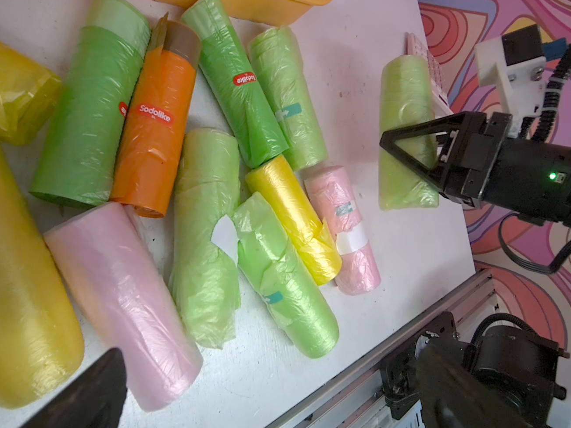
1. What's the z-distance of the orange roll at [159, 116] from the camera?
8.3 inches
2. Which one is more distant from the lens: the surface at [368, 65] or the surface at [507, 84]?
The surface at [368, 65]
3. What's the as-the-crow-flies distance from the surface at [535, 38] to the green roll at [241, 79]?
10.1 inches
